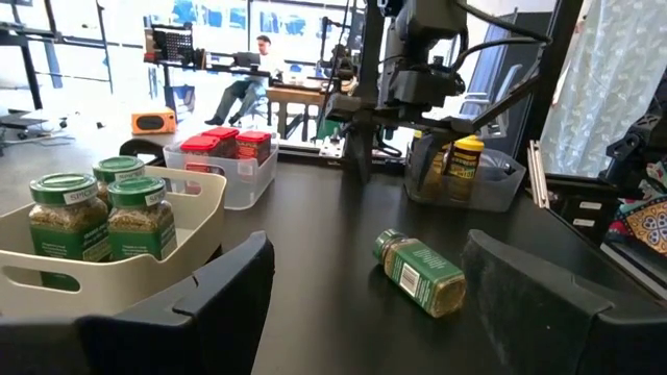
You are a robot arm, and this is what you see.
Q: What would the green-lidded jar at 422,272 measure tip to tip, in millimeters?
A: 110 mm
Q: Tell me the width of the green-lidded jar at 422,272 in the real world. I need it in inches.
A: 2.0 in
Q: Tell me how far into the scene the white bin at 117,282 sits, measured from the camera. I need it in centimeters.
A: 26.2 cm
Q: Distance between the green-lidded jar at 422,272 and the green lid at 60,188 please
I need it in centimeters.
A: 33.5 cm
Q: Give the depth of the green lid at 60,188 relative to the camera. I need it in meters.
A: 0.282 m
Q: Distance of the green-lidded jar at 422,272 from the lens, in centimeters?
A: 33.9 cm
